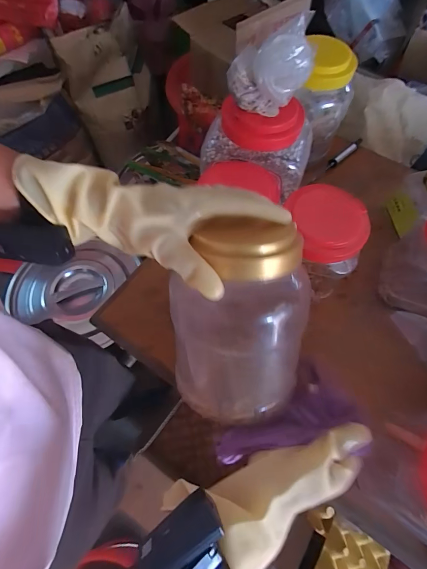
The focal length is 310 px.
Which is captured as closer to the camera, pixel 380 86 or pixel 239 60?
pixel 239 60

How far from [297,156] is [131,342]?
410mm

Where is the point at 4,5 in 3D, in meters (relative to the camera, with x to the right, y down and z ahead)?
(-0.701, -0.935, 1.032)

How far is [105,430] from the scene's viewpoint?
94.9 cm

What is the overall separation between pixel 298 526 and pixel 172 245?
2.497 feet

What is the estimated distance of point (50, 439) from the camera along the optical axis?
30.2cm

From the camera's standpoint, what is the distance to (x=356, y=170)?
0.65m

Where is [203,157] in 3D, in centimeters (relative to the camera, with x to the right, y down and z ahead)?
(-1.6, -21.1, 50.9)

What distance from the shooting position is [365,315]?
0.51 meters

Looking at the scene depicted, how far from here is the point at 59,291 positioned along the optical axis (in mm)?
957

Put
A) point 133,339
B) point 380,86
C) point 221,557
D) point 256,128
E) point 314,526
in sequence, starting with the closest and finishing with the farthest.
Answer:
point 221,557
point 256,128
point 133,339
point 314,526
point 380,86

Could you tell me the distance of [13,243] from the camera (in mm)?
267

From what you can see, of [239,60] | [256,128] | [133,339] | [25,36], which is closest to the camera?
[239,60]

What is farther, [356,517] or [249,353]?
[356,517]

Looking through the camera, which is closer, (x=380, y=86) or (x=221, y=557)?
(x=221, y=557)

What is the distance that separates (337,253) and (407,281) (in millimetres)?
240

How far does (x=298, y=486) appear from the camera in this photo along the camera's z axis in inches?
11.18

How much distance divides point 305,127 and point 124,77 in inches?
41.44

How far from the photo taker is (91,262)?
1003mm

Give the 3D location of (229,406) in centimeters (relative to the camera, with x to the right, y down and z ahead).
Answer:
(1.6, 12.9, 32.4)

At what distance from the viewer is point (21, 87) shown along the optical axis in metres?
1.14

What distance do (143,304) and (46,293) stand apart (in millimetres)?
615

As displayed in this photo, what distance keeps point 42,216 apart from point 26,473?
0.23 m
